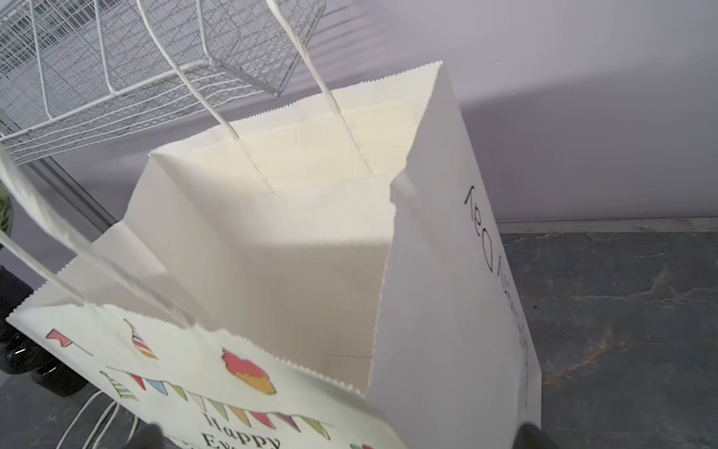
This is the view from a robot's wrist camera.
Question: Work out how far the spot at pixel (425, 93) is from the camera's viewpoint.
Answer: 19 cm

Question: what depth is the spot at pixel (683, 83) at
Answer: 30 cm

Question: Tell me the distance between the camera and the spot at pixel (578, 420).
Answer: 32 cm

Question: What is the true 3D distance from the spot at pixel (578, 420) to the spot at pixel (695, 34)?
Answer: 26 cm

Question: the depth at the spot at pixel (485, 378)?
Answer: 20 cm

Question: The spot at pixel (695, 34) nearer to the lens than the spot at pixel (395, 119)?
Answer: No

Question: How far does the spot at pixel (376, 144) lie from the point of view of this shot?
Answer: 22 cm

Question: What's the as-the-crow-flies distance from the spot at pixel (485, 378) to the spot at pixel (376, 144)?
Answer: 12 cm

